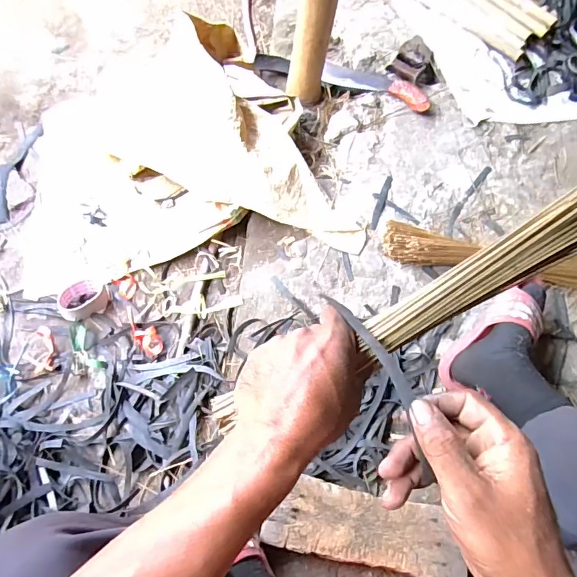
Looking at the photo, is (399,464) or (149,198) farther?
(149,198)

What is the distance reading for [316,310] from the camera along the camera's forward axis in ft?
2.789

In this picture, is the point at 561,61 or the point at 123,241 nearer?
the point at 123,241

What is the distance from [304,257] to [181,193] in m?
0.352

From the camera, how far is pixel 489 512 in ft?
0.838

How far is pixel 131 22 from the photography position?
1317mm

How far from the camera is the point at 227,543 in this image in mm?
273

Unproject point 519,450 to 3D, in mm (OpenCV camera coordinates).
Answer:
(146, 102, 274)

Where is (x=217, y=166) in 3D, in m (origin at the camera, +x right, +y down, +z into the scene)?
(-0.148, -0.253, 0.935)

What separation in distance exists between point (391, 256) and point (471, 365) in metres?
0.253

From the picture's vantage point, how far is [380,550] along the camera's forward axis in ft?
2.110

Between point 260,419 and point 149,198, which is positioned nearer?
point 260,419

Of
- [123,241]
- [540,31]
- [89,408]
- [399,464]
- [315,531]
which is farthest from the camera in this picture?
[540,31]

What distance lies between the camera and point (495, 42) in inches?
44.33

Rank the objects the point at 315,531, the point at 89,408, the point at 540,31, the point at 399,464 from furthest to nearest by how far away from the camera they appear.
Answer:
1. the point at 540,31
2. the point at 89,408
3. the point at 315,531
4. the point at 399,464

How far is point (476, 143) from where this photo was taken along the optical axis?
3.382ft

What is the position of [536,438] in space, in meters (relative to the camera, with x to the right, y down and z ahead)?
(0.349, 0.211, 0.613)

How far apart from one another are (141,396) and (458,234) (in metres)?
0.722

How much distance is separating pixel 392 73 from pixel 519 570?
1.091m

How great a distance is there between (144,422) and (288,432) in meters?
0.607

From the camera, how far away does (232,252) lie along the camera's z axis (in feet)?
3.149

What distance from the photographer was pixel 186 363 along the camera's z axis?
2.795 ft

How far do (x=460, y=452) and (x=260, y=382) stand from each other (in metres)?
0.145
